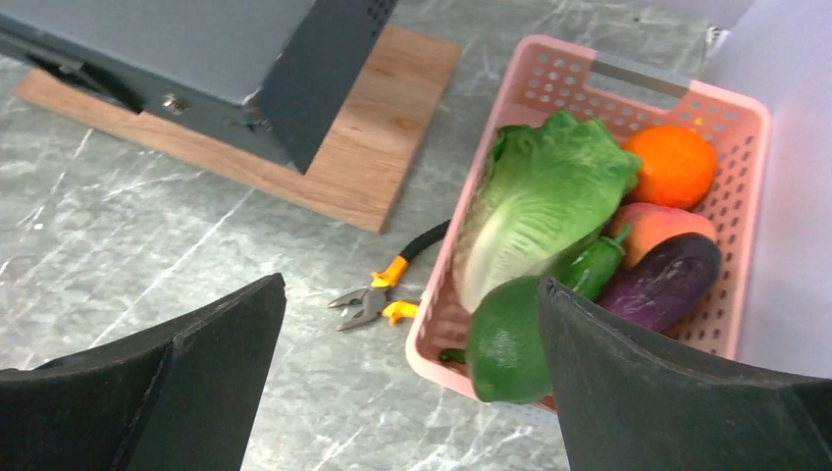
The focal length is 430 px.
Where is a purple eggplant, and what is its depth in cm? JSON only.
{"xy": [656, 291], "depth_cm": 27.9}
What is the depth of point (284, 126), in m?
0.114
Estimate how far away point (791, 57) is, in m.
0.335
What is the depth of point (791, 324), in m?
0.251
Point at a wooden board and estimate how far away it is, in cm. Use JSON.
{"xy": [347, 188], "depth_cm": 40.8}
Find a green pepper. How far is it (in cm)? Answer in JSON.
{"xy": [591, 270], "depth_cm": 29.9}
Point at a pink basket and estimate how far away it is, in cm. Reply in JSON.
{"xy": [545, 87], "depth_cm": 40.3}
